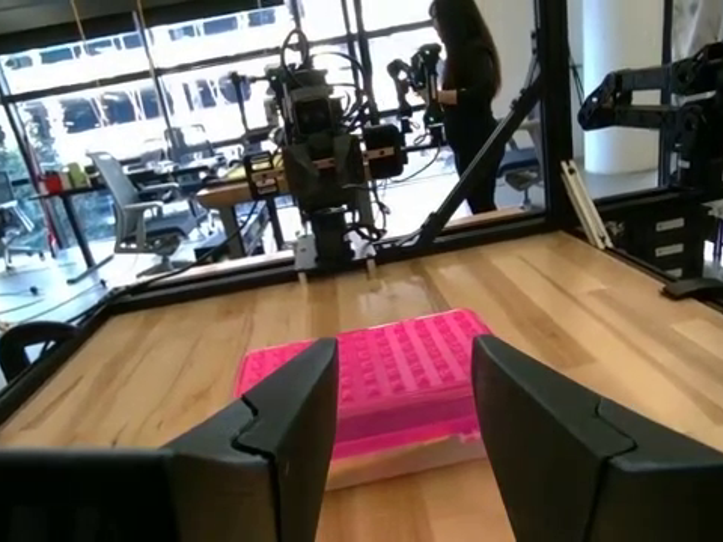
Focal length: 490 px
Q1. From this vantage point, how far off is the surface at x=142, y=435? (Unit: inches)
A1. 17.1 in

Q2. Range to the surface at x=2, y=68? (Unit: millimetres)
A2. 3933 mm

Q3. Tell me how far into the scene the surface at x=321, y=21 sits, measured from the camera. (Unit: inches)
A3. 150.3 in

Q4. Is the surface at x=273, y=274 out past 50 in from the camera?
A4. No

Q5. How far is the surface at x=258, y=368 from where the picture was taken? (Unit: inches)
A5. 15.1 in

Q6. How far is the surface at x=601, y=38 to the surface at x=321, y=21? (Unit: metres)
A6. 2.047 m

